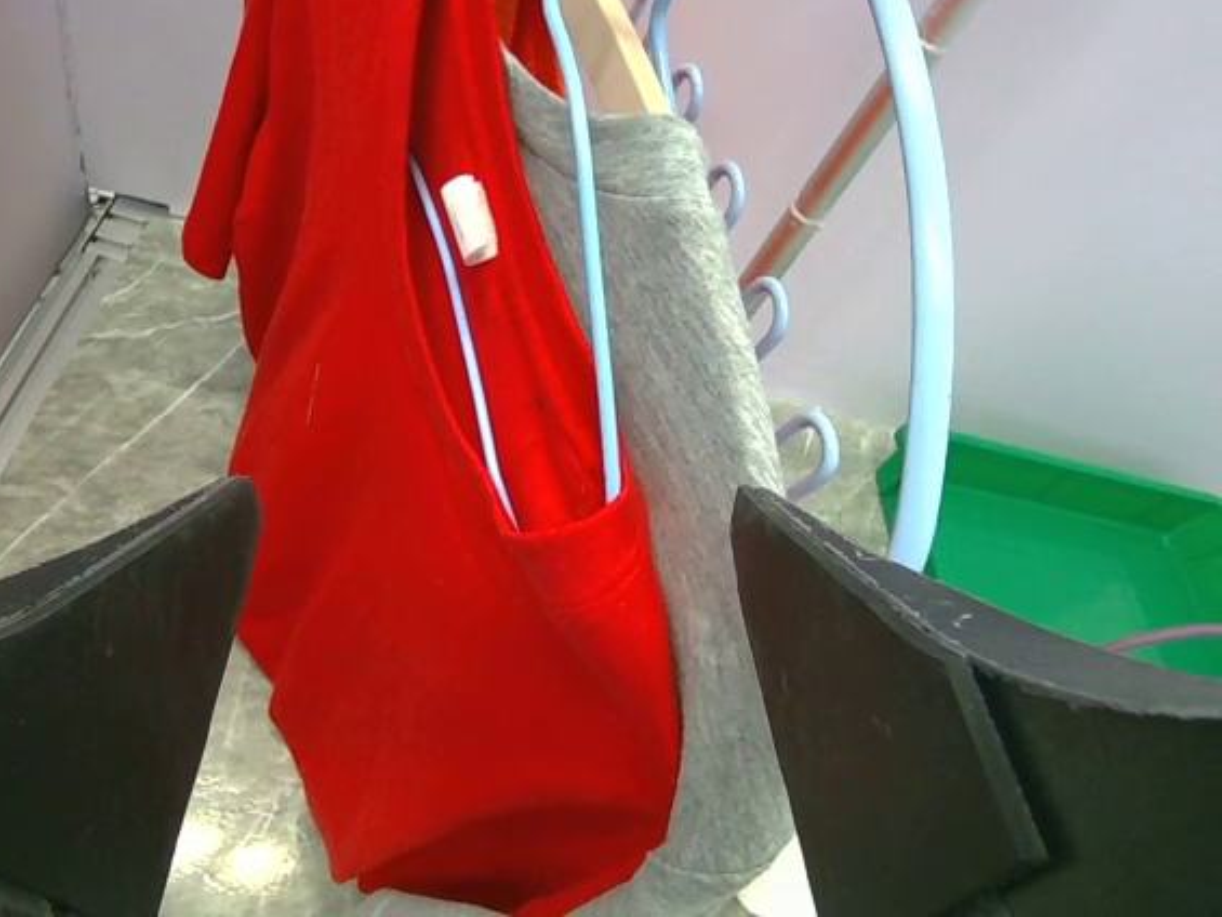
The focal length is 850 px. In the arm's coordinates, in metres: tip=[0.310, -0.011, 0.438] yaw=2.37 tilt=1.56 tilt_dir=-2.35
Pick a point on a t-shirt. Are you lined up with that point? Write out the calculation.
T-shirt: at (474, 710)
Going straight down, the gripper lands at: (284, 888)
Gap right in the picture ≈ 0.036 m
Gap up in the picture ≈ 0.015 m
Picture right, in the arm's axes = (cos(yaw), sin(yaw)) = (cos(2.37), sin(2.37)) = (-0.717, 0.697)
Picture up, in the arm's axes = (-sin(yaw), cos(yaw)) = (-0.697, -0.717)
Move = gap right × picture right + gap up × picture up = 0.036 × (-0.717, 0.697) + 0.015 × (-0.697, -0.717) = (-0.036, 0.014) m
Goal = tip + move = (0.310, -0.011) + (-0.036, 0.014) = (0.274, 0.003) m
Distance to move = √((-0.036)² + 0.014²) = 0.039 m
Lined up (within 0.02 m)? 0.039 ≥ 0.02, so no
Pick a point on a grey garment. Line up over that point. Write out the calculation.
Grey garment: at (695, 414)
Going straight down, the gripper lands at: (284, 888)
Gap right in the picture ≈ 0.050 m
Gap up in the picture ≈ 0.040 m
Picture right, in the arm's axes = (cos(yaw), sin(yaw)) = (cos(2.37), sin(2.37)) = (-0.717, 0.697)
Picture up, in the arm's axes = (-sin(yaw), cos(yaw)) = (-0.697, -0.717)
Move = gap right × picture right + gap up × picture up = 0.050 × (-0.717, 0.697) + 0.040 × (-0.697, -0.717) = (-0.064, 0.006) m
Goal = tip + move = (0.310, -0.011) + (-0.064, 0.006) = (0.246, -0.005) m
Distance to move = √((-0.064)² + 0.006²) = 0.064 m
Already lined up (within 0.02 m)? 0.064 ≥ 0.02, so no
